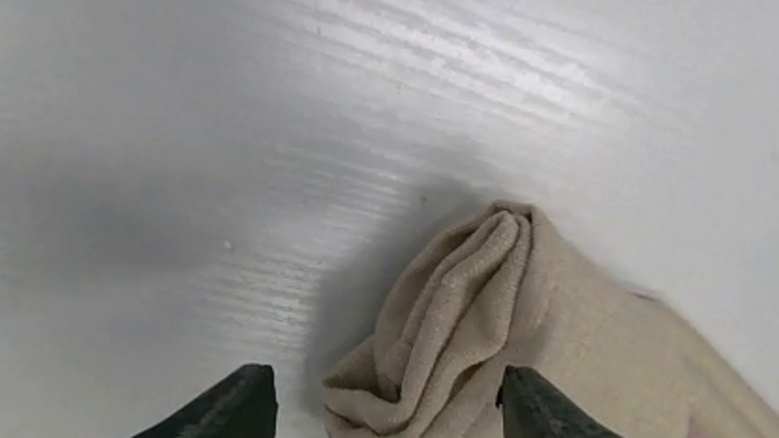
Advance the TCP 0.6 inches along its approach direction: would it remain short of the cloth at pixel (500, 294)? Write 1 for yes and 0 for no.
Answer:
1
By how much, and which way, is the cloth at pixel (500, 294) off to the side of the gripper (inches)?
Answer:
Probably 1.0 inches to the right.
